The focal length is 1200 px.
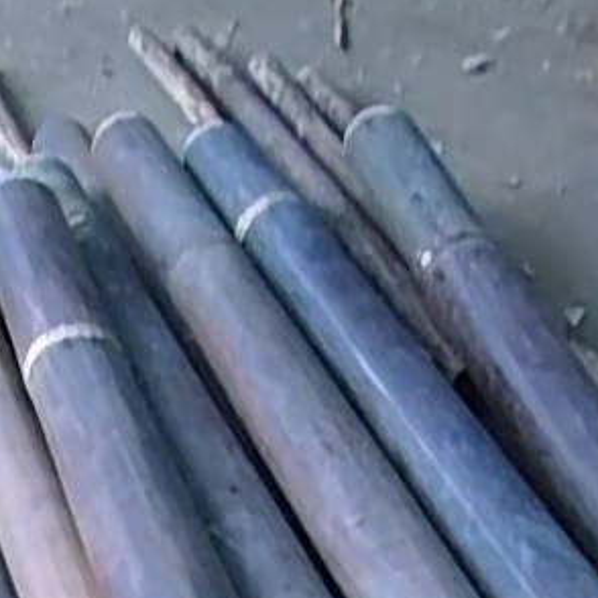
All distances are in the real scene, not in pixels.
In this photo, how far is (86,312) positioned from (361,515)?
0.227m

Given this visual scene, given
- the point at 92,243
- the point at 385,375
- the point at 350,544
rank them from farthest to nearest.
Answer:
1. the point at 92,243
2. the point at 385,375
3. the point at 350,544

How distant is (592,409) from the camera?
720 mm

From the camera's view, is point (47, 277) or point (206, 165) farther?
point (206, 165)

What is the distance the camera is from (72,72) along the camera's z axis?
1.345 metres

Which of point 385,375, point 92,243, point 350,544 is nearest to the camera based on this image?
point 350,544

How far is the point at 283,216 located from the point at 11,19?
2.454 ft

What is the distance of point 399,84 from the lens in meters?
1.293

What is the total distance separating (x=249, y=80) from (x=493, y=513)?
0.752m

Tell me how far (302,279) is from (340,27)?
2.662 feet

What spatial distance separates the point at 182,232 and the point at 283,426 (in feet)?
0.700

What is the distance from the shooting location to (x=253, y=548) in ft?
2.011

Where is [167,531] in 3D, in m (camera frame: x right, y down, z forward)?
(-0.065, 0.115, 0.585)

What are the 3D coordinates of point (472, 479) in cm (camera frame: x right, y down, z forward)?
(9.1, 9.5, 63.1)

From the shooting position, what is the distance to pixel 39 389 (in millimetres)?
685

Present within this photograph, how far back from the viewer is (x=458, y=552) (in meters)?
0.611

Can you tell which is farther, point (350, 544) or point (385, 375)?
point (385, 375)

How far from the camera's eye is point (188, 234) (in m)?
0.842

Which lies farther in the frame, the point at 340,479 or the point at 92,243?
the point at 92,243

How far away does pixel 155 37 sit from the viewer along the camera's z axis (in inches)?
53.50

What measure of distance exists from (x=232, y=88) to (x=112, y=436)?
672mm

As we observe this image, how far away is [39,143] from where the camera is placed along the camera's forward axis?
1.083 m

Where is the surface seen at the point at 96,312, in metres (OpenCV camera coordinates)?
(-0.126, 0.008, 0.741)
